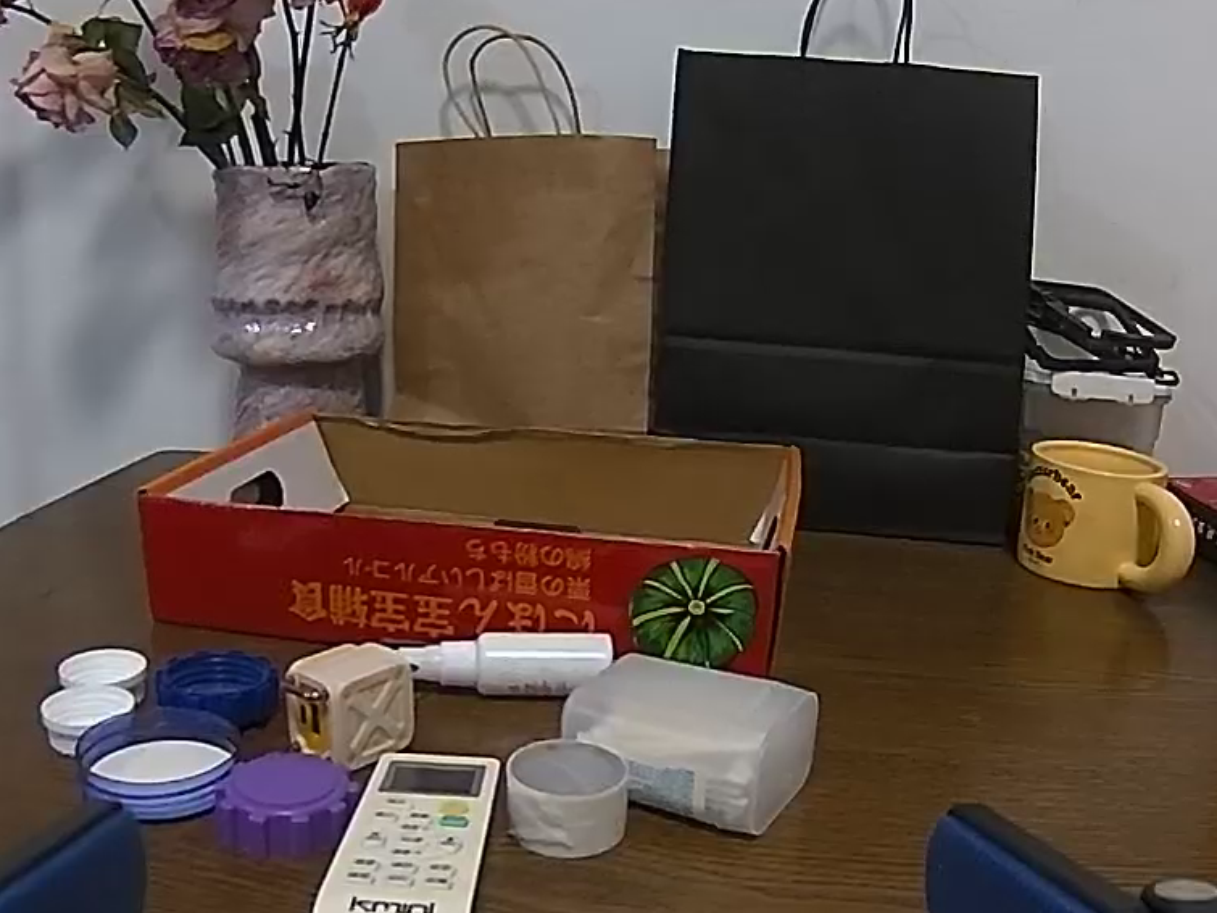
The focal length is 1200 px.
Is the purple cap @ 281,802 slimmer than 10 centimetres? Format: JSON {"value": true}
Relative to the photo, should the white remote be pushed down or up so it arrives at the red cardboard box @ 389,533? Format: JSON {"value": "up"}
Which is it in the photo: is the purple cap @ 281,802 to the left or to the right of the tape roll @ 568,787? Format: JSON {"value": "left"}
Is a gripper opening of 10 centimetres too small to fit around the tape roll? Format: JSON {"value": false}
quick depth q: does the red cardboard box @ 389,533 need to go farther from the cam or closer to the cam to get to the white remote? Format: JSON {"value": "closer"}
